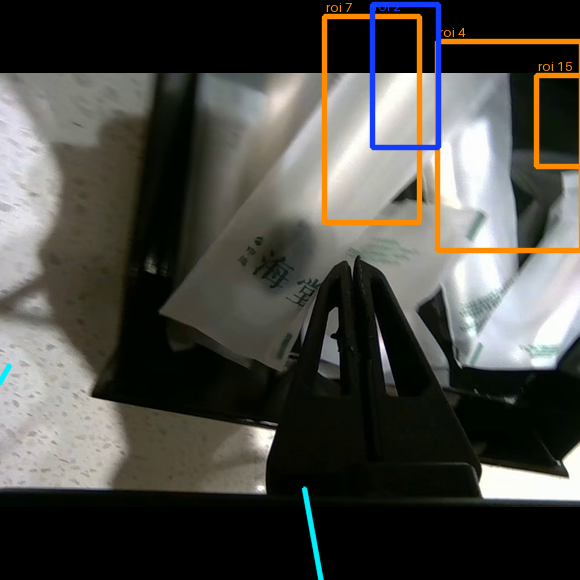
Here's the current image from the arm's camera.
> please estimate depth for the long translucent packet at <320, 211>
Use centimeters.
13cm
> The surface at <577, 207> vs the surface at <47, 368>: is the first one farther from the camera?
no
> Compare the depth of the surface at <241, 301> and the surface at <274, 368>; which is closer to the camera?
the surface at <241, 301>
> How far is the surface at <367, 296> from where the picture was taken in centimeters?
11cm
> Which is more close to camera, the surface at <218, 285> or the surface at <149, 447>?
the surface at <218, 285>
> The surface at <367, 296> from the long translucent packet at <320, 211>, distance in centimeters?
3cm
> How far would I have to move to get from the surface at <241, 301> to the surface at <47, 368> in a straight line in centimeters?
11cm
